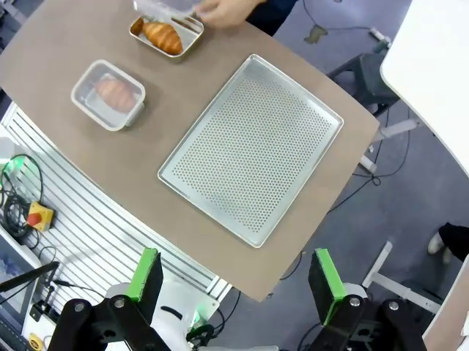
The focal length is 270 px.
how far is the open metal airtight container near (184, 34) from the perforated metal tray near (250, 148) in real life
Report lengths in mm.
369 mm
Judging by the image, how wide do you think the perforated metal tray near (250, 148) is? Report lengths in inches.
12.1 in
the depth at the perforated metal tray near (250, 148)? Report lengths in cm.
64.4 cm
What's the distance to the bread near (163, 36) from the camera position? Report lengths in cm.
59.6 cm
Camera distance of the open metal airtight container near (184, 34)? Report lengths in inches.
25.3 in
